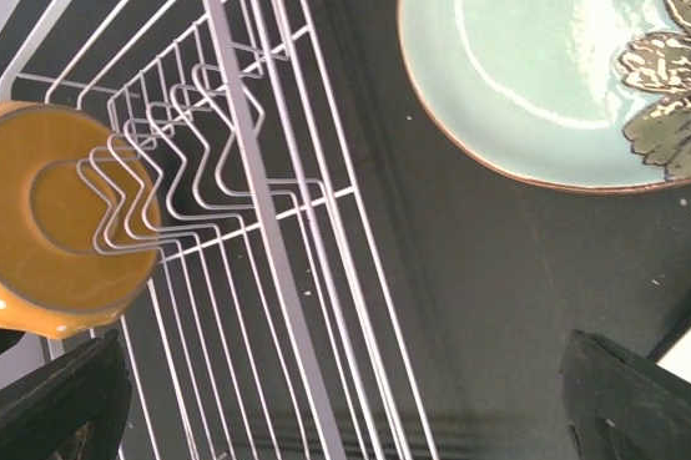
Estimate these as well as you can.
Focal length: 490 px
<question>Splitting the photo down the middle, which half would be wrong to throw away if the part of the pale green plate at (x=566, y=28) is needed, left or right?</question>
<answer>Right.</answer>
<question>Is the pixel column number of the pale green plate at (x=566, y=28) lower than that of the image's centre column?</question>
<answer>No.</answer>
